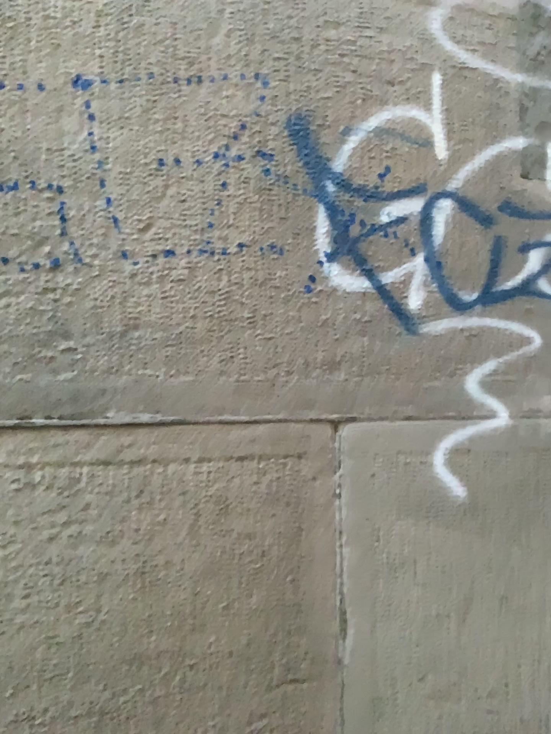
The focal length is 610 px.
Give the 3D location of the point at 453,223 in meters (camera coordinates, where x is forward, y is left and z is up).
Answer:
(1.22, -0.36, 0.27)

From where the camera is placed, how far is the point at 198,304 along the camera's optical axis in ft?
3.56

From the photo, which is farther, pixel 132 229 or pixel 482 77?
pixel 482 77

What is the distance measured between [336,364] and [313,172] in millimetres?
368

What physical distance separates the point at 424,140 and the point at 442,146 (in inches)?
1.5

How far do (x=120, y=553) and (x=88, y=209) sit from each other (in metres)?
0.59

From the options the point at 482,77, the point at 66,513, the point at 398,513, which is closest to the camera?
the point at 66,513

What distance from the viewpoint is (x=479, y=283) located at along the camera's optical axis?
1232 mm

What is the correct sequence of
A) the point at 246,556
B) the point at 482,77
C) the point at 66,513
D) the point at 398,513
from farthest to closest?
the point at 482,77, the point at 398,513, the point at 246,556, the point at 66,513

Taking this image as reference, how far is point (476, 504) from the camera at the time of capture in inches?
47.7

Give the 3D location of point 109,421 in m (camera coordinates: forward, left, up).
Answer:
(1.04, 0.28, -0.11)

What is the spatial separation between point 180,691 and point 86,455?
443mm

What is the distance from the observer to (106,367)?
1.04 metres

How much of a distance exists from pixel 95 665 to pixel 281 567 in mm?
352

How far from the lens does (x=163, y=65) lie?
1.08 metres

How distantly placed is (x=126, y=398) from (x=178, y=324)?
158mm

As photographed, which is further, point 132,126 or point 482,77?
point 482,77

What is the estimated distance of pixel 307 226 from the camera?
3.75 ft

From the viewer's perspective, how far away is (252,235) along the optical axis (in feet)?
3.66

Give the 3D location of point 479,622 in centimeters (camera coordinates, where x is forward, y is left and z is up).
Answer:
(120, -41, -52)

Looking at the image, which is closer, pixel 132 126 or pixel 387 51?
pixel 132 126

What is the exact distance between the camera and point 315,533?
44.3 inches

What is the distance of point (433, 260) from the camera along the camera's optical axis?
47.5 inches
